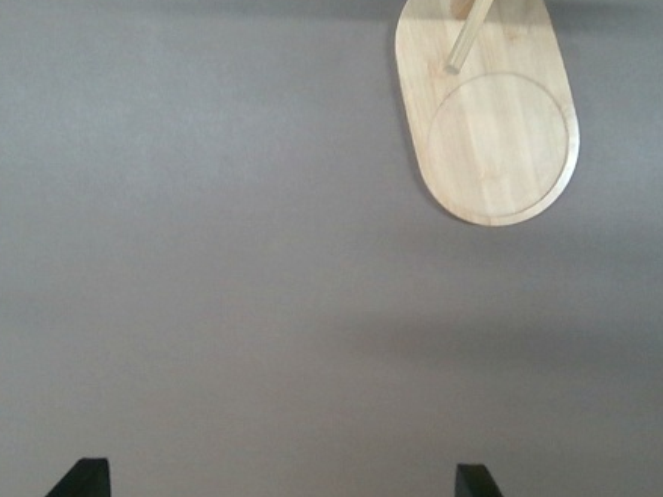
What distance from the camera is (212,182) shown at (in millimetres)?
522

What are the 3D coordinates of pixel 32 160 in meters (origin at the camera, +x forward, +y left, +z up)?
(0.520, 0.268, 0.078)

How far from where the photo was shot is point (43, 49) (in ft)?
1.667

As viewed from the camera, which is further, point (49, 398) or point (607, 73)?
point (49, 398)

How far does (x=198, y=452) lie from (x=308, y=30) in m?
0.400

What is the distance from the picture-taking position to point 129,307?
1.761 ft

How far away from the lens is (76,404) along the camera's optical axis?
1.801 feet

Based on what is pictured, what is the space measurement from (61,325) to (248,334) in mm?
177

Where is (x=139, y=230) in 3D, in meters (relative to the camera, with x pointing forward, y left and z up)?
(0.528, 0.174, 0.016)

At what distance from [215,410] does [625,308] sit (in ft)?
1.283

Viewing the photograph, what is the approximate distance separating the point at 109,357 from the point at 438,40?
0.409 metres

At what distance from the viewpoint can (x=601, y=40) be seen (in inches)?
19.84

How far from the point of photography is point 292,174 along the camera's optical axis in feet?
1.707

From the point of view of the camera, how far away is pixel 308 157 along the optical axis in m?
0.519

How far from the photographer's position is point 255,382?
545mm

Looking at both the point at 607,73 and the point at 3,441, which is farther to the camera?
the point at 3,441

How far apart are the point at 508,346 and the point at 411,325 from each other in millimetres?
91

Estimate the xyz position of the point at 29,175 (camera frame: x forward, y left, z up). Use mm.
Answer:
(522, 272, 65)

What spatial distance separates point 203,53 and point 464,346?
34.9cm

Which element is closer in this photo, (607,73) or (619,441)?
(607,73)

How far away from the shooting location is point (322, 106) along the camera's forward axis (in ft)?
1.683
